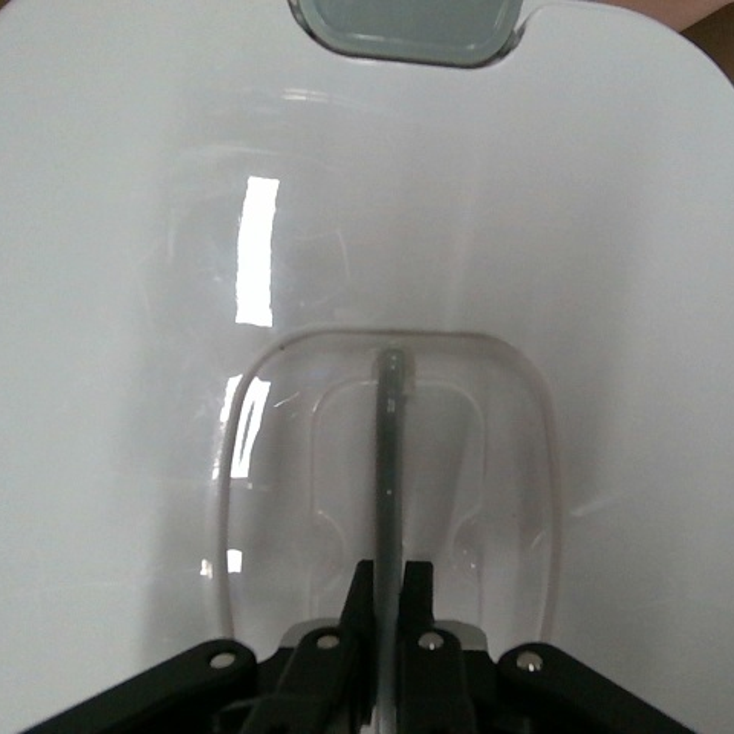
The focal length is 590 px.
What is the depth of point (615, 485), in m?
0.191
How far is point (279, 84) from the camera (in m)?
0.170
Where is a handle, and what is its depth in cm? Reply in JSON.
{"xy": [393, 445], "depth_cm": 17.0}
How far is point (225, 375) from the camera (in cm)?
17.7
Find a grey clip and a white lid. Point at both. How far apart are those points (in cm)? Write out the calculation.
Grey clip: pixel (402, 26), depth ≈ 17.4 cm
White lid: pixel (120, 383), depth ≈ 17.1 cm
Difference in the image plane ≈ 13.3 cm
Depth difference = 17.4 - 17.1 = 0.3 cm
Straight-line distance = √(difference in the image plane² + depth difference²) = √(13.3² + 0.3²) = 13.3 cm
